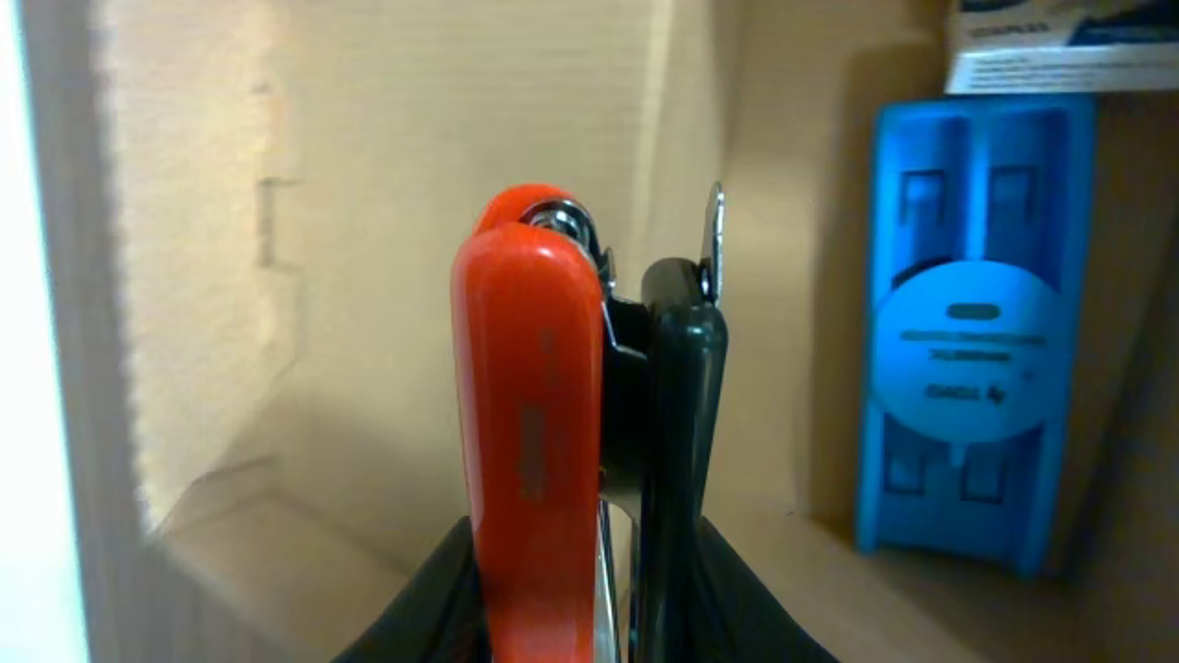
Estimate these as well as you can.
Q1. If the photo were rotated a quarter turn clockwise, would the blue plastic moulding end up nearer the bottom or top? Answer in JSON.
A1. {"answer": "bottom"}

Q2. For someone behind the camera facing the same way, is the blue plastic moulding on their left-hand side? Answer in JSON.
A2. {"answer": "no"}

